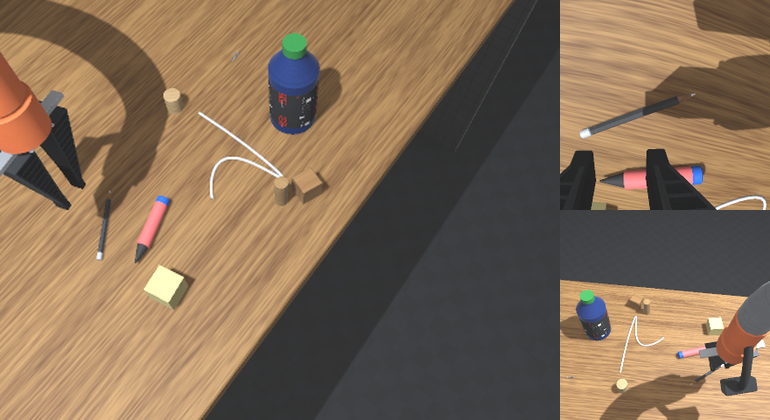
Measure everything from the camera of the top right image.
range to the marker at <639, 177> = 19.1 cm
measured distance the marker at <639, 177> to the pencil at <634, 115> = 5.8 cm
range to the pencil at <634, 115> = 17.6 cm
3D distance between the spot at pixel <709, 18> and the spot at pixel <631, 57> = 6.5 cm
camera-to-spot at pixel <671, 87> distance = 17.8 cm
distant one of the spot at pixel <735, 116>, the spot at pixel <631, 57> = The spot at pixel <735, 116>
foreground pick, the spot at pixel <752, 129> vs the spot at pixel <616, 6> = The spot at pixel <616, 6>
